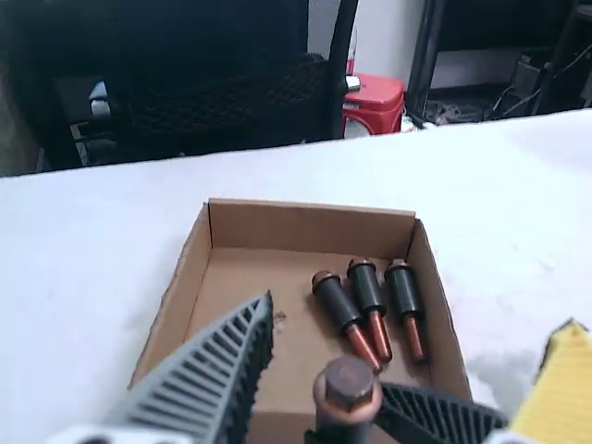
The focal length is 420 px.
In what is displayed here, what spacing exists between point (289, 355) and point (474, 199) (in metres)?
0.225

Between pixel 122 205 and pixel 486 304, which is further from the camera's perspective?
pixel 122 205

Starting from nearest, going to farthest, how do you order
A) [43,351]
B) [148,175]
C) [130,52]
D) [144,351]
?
[144,351] < [43,351] < [148,175] < [130,52]

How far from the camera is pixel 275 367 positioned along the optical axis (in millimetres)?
241

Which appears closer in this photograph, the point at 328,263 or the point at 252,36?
the point at 328,263

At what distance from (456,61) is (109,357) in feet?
6.499

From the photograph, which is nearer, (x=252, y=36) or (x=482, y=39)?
(x=252, y=36)

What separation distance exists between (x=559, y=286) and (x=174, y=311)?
0.849 feet

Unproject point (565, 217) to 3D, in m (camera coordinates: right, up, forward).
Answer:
(0.225, 0.005, 0.351)

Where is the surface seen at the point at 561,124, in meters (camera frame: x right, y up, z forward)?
(0.305, 0.114, 0.482)

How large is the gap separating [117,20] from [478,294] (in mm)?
632

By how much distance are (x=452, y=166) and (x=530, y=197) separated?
0.242 ft

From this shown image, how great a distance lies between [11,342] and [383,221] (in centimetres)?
25.0

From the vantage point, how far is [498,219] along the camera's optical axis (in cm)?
34.8

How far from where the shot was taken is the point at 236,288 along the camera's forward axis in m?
0.286

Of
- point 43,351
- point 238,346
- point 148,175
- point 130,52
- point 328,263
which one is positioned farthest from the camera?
point 130,52

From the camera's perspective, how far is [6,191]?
0.371 meters

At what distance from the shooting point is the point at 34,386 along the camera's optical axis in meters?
0.234

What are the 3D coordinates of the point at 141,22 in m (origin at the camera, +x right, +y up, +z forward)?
(-0.237, 0.307, 0.642)

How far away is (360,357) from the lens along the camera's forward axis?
0.244 m

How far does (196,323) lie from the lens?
0.263 meters

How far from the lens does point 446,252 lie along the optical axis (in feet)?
1.038

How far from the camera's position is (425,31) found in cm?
160.8
